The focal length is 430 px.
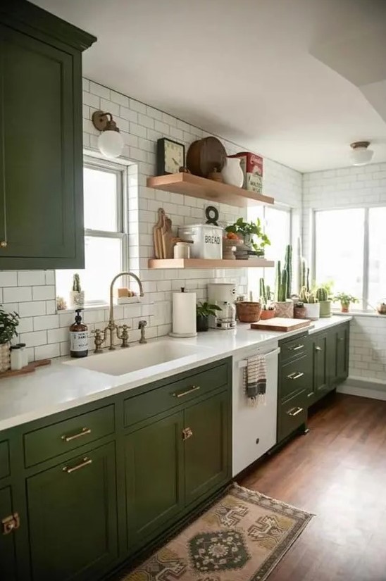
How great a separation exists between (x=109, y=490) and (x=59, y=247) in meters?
1.08

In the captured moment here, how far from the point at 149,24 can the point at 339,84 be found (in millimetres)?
1253

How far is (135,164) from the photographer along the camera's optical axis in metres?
2.85

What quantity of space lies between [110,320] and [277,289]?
225cm

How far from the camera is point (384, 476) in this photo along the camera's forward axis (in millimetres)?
2898

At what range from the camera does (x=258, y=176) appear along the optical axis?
366 centimetres

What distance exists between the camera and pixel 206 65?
235cm

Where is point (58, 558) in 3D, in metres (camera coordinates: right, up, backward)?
(-0.51, -1.02, -1.62)

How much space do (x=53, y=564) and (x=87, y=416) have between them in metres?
0.54

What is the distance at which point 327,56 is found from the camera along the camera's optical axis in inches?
82.7

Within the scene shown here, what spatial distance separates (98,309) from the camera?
2641mm

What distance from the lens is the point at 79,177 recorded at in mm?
2004

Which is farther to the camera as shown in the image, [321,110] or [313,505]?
[321,110]

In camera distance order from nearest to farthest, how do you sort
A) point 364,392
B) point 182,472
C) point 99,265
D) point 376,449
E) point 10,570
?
point 10,570 < point 182,472 < point 99,265 < point 376,449 < point 364,392

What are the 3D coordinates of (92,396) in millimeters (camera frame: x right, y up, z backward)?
(-402, -424, -1718)

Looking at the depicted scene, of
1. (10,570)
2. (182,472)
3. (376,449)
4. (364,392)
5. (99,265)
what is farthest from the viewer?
(364,392)

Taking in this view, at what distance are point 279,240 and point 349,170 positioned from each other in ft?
3.57

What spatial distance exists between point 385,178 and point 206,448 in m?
3.62

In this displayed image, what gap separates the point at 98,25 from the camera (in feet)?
6.38

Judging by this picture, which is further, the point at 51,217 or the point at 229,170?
the point at 229,170

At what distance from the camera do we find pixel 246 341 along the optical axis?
287 cm

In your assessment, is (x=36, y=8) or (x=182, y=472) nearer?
(x=36, y=8)

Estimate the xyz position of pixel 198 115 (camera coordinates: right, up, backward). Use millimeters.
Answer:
(44, 1270, -3115)
